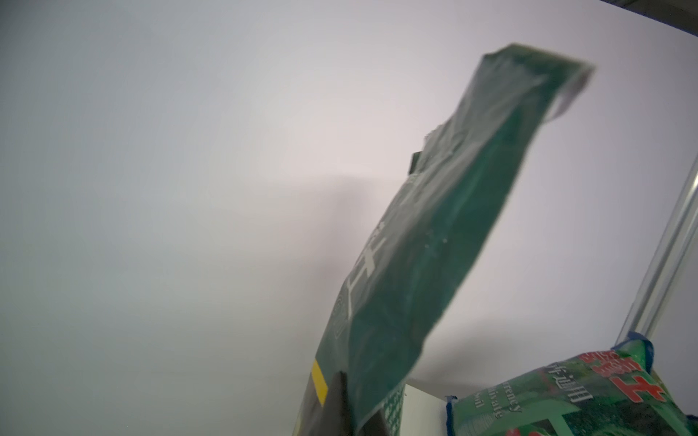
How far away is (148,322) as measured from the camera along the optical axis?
1.256 feet

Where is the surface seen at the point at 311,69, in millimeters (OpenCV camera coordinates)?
(-53, -211, 334)

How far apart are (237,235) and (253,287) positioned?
8.1 cm

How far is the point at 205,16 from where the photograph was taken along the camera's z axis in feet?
1.019

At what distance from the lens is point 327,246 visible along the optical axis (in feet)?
1.268

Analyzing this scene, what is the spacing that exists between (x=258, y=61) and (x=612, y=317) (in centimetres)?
73.8

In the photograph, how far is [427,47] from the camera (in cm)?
34.4

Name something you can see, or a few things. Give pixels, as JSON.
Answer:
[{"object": "green length", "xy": [415, 263]}]

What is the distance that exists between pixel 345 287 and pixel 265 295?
30.9 centimetres

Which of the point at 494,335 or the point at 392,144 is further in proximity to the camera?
the point at 494,335

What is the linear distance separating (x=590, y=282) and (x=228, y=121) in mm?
660

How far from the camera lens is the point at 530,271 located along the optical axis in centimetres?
43.4

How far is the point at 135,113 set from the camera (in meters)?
0.323

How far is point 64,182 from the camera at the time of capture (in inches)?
13.02

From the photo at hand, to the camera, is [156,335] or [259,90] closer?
[259,90]

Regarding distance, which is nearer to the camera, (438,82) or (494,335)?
(438,82)

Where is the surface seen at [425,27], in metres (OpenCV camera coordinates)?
(0.104, -0.269, 0.338)

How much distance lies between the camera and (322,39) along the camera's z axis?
328mm
